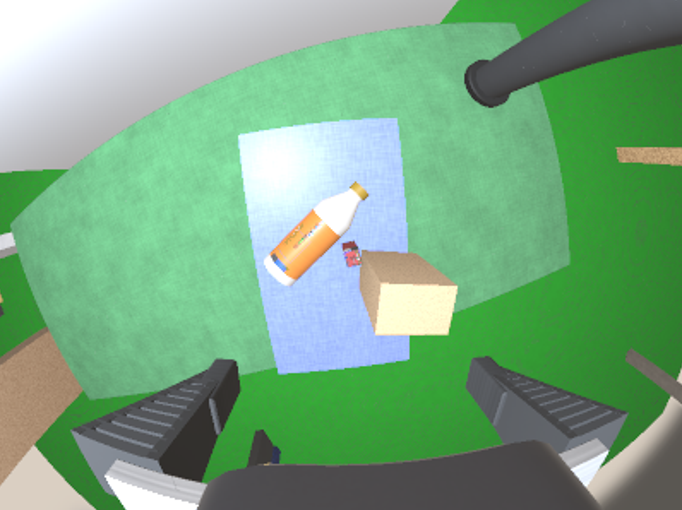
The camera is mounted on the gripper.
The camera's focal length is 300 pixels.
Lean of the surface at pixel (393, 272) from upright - 0°
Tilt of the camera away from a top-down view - 14°
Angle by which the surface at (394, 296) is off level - 0°
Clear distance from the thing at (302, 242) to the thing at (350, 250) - 13 mm
